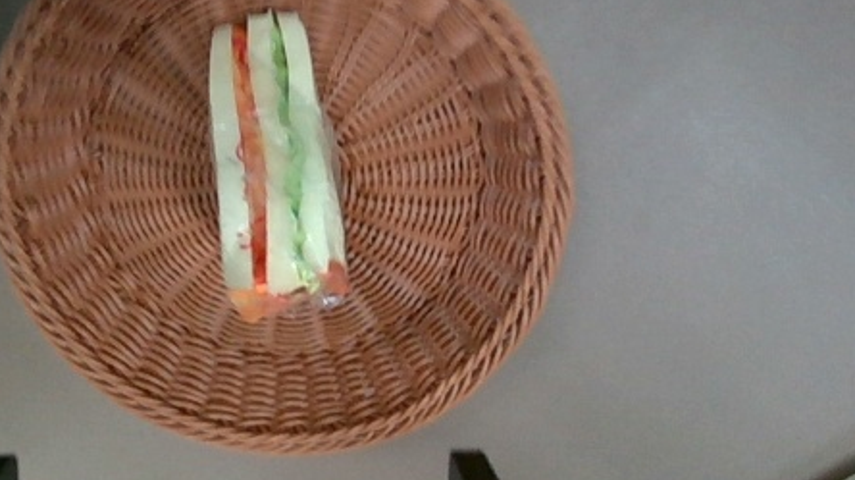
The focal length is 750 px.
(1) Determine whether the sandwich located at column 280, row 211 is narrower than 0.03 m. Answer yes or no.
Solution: no
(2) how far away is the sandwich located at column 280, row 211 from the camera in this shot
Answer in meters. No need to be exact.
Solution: 0.32 m
